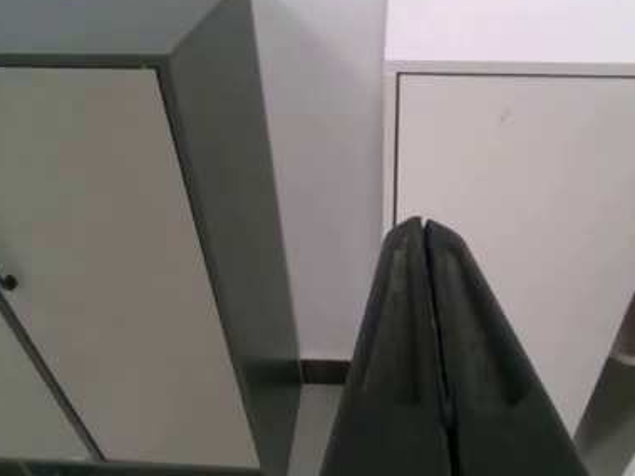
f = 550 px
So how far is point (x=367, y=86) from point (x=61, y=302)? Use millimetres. My estimate is 408 millimetres.
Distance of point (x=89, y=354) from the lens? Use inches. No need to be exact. 25 inches.
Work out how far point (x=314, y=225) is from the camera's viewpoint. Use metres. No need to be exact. The depth is 0.80 metres.
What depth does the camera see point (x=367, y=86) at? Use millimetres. That's 663 millimetres.
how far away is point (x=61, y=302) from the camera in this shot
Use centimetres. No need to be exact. About 58 centimetres from the camera.
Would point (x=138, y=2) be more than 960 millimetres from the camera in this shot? no
